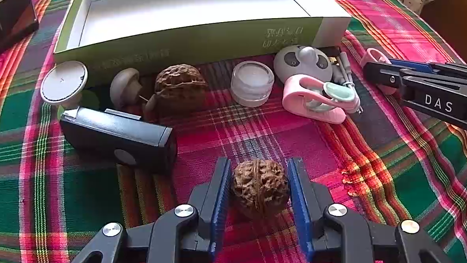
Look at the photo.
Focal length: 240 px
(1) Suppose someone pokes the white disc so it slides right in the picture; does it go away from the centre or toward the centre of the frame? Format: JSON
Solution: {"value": "toward the centre"}
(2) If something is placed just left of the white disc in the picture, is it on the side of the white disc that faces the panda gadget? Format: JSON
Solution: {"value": "no"}
